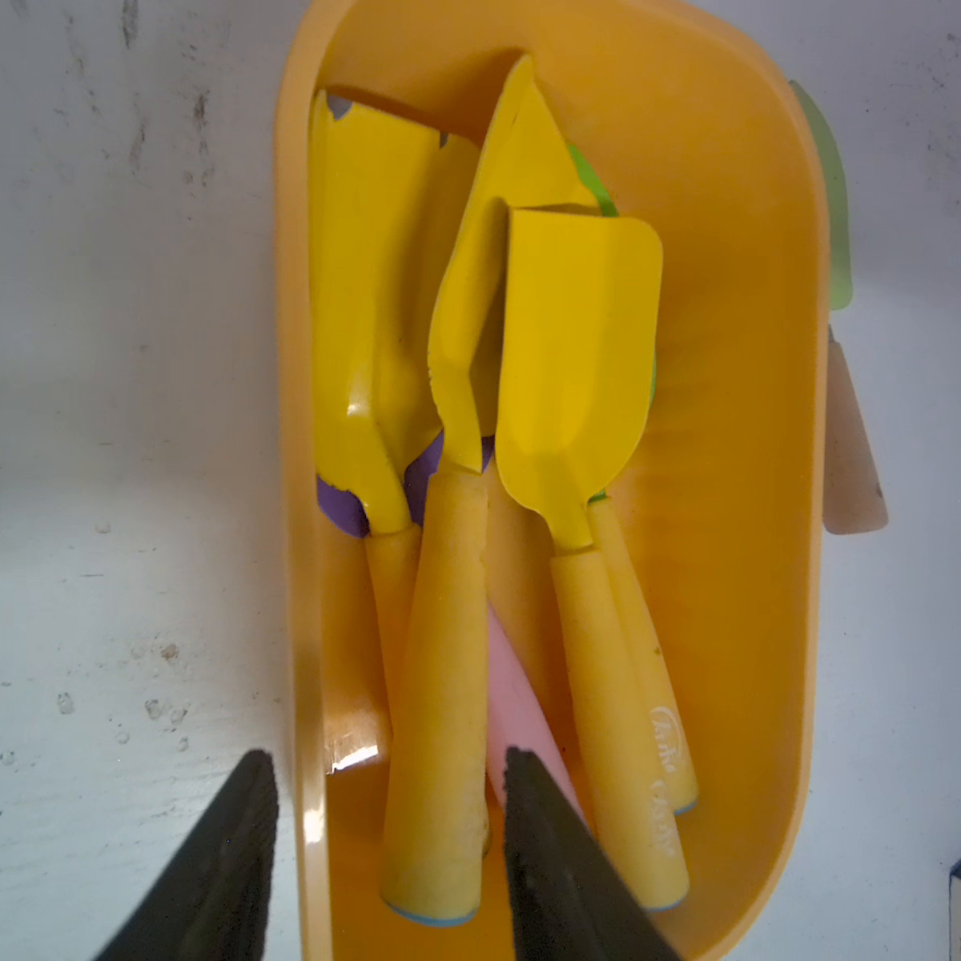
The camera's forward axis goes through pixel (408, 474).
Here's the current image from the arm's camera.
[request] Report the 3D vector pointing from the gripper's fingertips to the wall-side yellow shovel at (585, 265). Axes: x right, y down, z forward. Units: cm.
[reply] (5.2, -10.6, 5.7)
